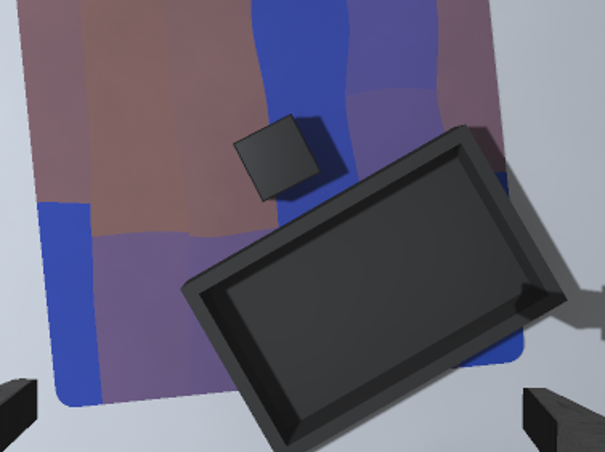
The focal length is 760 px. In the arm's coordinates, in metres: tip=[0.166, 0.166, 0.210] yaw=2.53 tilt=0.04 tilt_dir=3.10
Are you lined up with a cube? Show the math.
Cube: at (276, 157)
Spot straight below the gripper: (289, 244)
Gap right in the picture ≈ -0.008 m
Gap up in the picture ≈ 0.051 m
Picture right, in the arm's axes = (cos(yaw), sin(yaw)) = (cos(2.53), sin(2.53)) = (-0.819, 0.574)
Picture up, in the arm's axes = (-sin(yaw), cos(yaw)) = (-0.574, -0.819)
Move = gap right × picture right + gap up × picture up = -0.008 × (-0.819, 0.574) + 0.051 × (-0.574, -0.819) = (-0.023, -0.046) m
Goal = tip + move = (0.166, 0.166) + (-0.023, -0.046) = (0.143, 0.120) m
Length of the move = √((-0.023)² + (-0.046)²) = 0.051 m
Lined up (within 0.02 m)? 0.051 ≥ 0.02, so no
